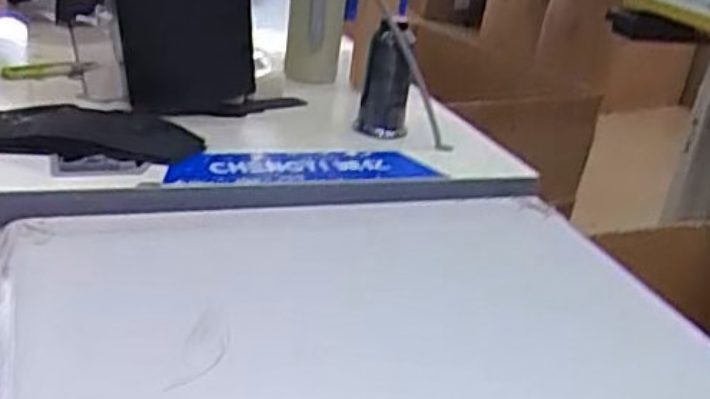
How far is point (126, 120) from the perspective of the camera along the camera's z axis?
2.627ft

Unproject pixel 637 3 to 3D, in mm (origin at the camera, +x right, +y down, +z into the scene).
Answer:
(807, -560, 2337)

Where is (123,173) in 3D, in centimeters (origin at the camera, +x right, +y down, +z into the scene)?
(-20.1, -2.2, 71.3)

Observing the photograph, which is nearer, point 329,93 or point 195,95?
point 195,95

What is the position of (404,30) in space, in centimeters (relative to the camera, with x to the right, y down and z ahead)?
(5.3, -18.2, 88.1)

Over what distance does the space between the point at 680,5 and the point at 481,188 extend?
1.801 metres

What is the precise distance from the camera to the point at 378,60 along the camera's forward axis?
887 millimetres

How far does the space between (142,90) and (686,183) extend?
6.934 ft

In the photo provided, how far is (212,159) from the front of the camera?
0.758m

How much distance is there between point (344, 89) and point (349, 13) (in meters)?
0.205

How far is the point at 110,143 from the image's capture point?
760 millimetres

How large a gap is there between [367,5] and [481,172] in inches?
16.71

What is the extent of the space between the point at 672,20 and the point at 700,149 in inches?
16.39

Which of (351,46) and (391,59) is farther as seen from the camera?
(351,46)

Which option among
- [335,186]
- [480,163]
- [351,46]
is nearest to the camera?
[335,186]

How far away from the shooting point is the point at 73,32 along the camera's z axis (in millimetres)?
1125

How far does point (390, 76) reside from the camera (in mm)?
885

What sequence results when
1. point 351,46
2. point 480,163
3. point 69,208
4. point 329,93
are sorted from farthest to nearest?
point 351,46 → point 329,93 → point 480,163 → point 69,208

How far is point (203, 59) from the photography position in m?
1.129

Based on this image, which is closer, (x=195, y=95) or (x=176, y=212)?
(x=176, y=212)

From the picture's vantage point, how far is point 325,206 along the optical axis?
2.437 feet

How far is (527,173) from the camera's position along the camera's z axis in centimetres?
84.6

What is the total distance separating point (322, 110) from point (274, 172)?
22.4 cm
